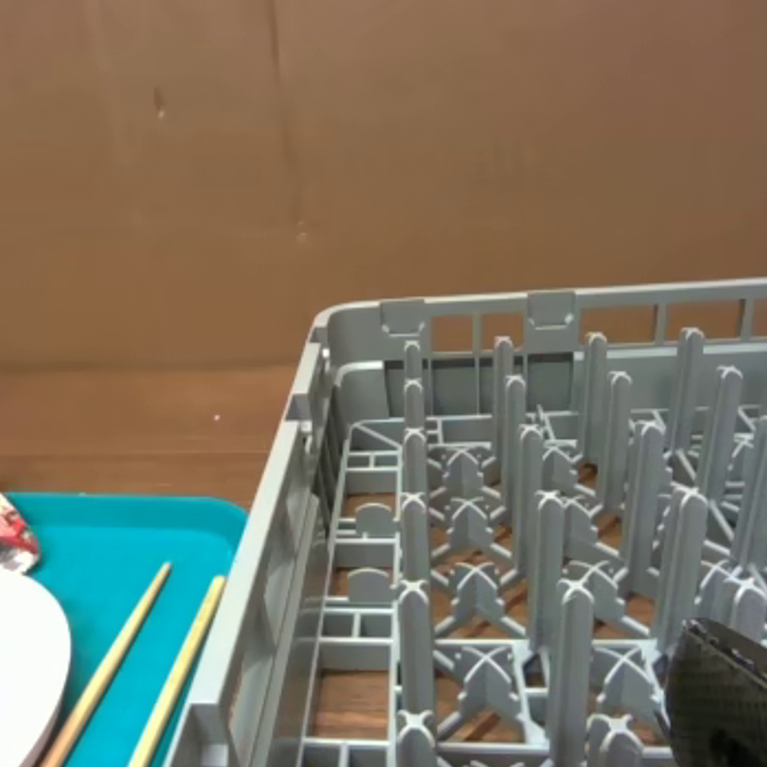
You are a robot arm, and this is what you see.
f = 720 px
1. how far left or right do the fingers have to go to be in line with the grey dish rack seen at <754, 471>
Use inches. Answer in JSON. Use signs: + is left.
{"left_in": -7.5}
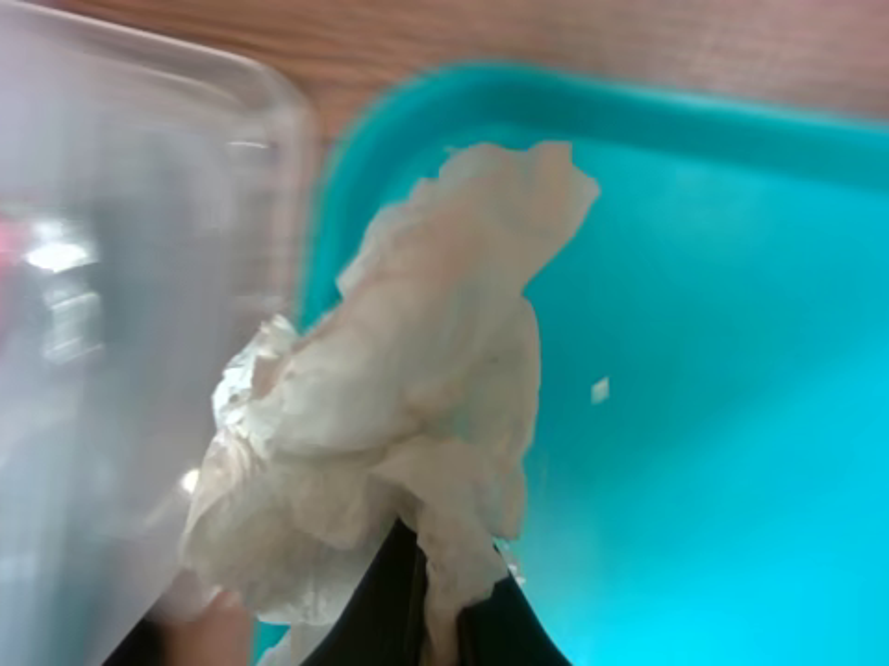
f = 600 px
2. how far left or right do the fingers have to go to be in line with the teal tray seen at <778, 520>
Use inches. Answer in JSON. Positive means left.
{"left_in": -4.0}
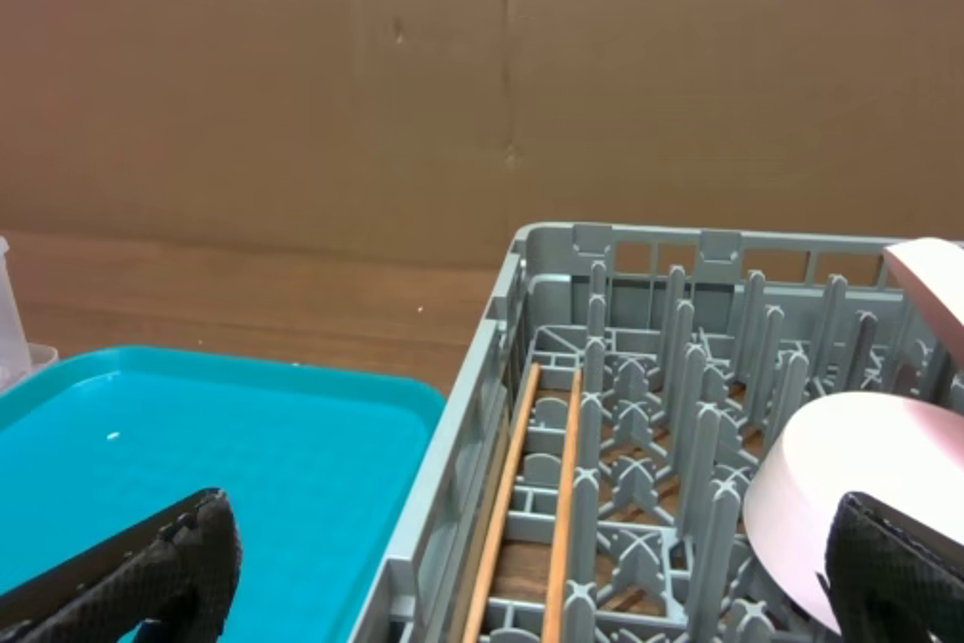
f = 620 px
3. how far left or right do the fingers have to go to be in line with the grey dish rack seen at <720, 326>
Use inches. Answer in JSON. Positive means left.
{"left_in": -5.7}
